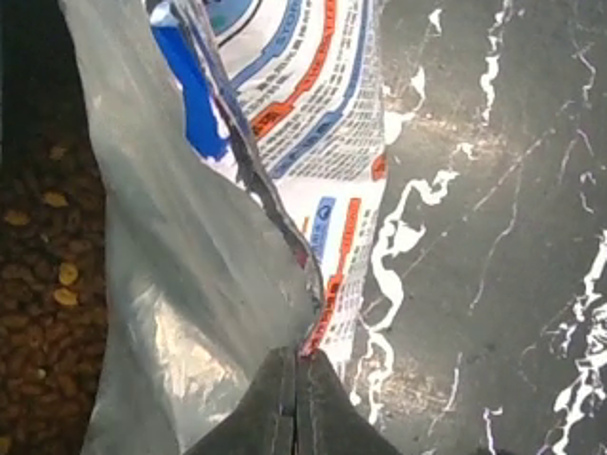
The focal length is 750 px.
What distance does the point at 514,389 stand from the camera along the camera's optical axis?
0.44 meters

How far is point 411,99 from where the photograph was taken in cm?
41.1

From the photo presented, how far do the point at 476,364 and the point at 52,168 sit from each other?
26.7 cm

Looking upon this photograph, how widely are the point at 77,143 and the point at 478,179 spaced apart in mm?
228

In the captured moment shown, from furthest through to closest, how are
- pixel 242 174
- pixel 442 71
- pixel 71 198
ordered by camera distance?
pixel 442 71 > pixel 71 198 > pixel 242 174

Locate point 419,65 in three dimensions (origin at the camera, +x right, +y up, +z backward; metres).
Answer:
(0.063, 0.087, -0.409)

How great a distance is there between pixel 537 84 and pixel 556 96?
13 millimetres

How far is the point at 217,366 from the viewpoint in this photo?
0.492ft

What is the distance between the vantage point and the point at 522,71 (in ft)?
1.35

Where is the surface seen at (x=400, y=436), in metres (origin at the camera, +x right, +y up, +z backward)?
(0.057, -0.124, -0.435)

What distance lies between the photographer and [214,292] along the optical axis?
145mm

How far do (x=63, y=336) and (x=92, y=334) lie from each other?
0.035 feet

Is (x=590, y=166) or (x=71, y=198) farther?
(x=590, y=166)

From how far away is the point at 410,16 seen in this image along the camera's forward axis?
15.96 inches

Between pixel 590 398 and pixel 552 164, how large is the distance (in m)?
0.14

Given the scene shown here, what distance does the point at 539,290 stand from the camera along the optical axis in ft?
1.41

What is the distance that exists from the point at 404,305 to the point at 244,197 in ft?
0.99

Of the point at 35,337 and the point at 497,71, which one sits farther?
the point at 497,71

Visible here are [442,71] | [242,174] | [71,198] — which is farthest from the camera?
[442,71]

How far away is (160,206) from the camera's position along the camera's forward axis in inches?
5.60

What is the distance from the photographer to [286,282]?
0.447 ft

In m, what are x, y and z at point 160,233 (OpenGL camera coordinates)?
(-0.028, -0.001, -0.146)
